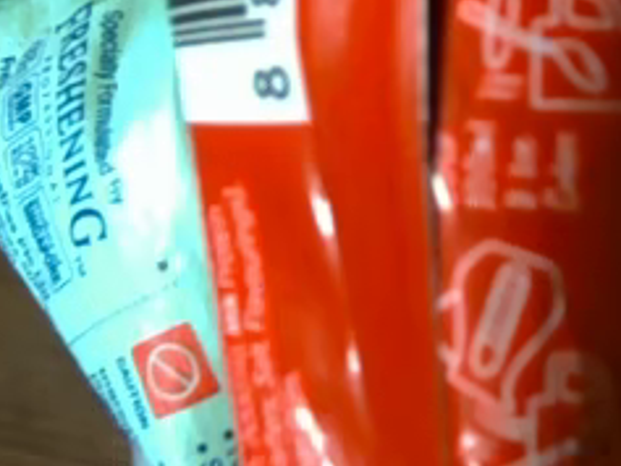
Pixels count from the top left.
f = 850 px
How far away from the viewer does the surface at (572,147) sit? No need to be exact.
5 cm
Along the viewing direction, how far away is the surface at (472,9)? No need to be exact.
5 cm
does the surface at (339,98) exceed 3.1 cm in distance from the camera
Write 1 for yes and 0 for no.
1
